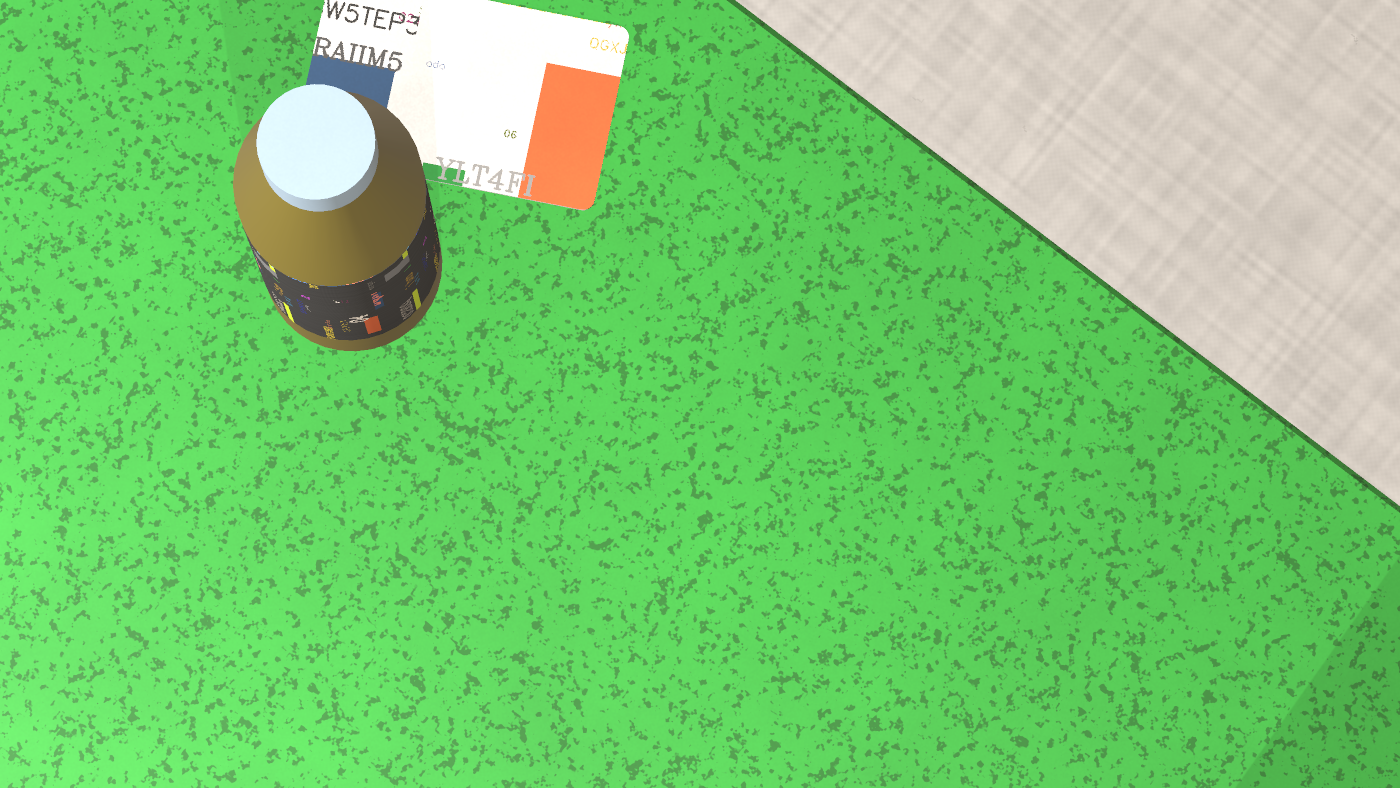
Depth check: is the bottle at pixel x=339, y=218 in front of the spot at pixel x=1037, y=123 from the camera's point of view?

Yes.

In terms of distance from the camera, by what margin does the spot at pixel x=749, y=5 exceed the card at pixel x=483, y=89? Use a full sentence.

From the viewpoint, the spot at pixel x=749, y=5 is farther than the card at pixel x=483, y=89 by approximately 0.69 metres.

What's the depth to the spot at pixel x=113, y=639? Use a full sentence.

The spot at pixel x=113, y=639 has a depth from the camera of 1.43 metres.

